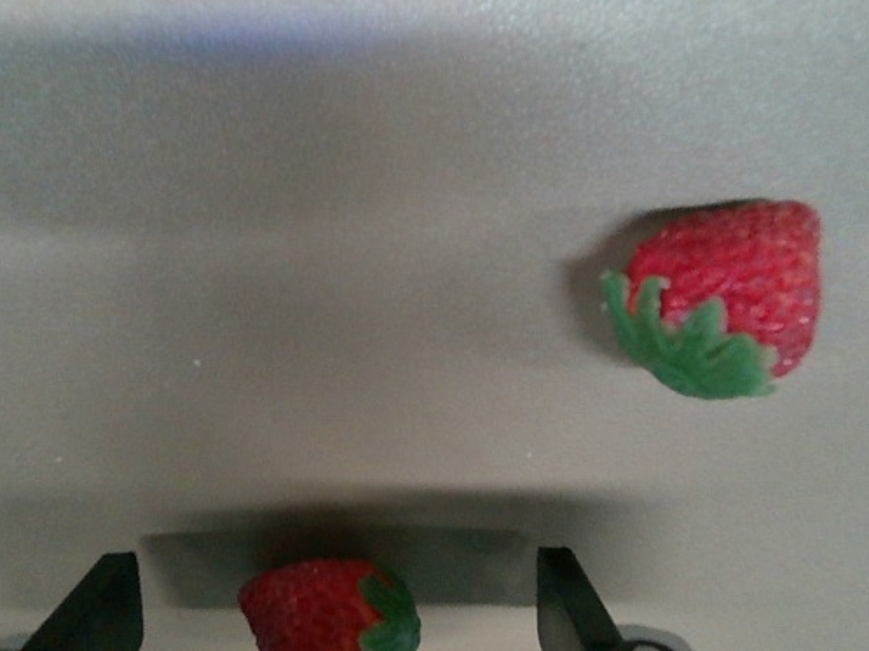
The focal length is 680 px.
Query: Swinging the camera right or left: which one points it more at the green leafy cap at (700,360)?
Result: Right.
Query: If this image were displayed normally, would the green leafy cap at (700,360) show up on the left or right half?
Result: Right.
